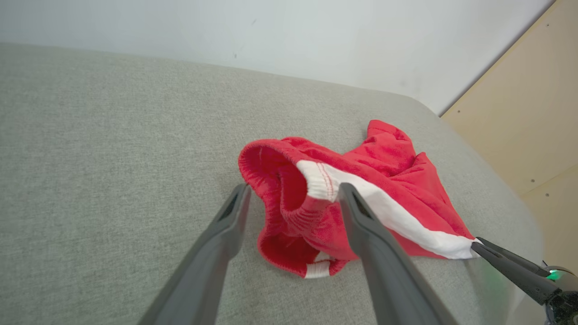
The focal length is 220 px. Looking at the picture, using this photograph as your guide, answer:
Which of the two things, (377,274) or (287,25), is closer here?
(377,274)

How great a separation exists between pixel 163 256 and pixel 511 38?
154.8cm

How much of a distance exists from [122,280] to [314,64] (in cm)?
72.4

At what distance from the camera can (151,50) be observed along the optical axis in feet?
1.653

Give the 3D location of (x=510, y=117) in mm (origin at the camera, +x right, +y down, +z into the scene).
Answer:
(992, -173, 948)

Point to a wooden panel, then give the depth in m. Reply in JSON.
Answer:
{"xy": [519, 112], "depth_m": 0.923}

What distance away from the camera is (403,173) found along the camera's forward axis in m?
0.247

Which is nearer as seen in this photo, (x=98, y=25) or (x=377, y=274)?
(x=377, y=274)

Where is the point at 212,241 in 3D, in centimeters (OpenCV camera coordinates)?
(-2.4, 2.7, 7.2)

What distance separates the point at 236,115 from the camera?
0.254 m

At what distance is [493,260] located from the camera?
222mm

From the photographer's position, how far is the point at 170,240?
0.144m

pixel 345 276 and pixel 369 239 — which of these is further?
pixel 345 276

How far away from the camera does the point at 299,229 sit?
118 millimetres

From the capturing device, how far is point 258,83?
33.9 cm

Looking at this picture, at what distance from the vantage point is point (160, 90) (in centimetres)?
24.3

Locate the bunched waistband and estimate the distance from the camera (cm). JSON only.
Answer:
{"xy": [311, 180], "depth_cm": 10.8}

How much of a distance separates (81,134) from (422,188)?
1.035 feet

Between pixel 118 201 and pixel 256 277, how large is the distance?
0.349 ft
